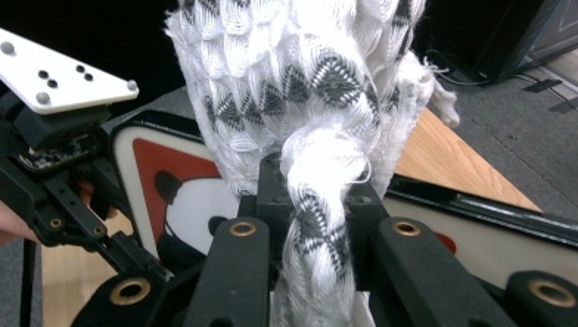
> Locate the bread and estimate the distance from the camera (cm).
Bread not visible.
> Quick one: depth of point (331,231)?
7.1 centimeters.
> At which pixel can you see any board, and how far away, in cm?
(189,184), 15.4 centimeters
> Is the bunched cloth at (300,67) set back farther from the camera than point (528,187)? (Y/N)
N.
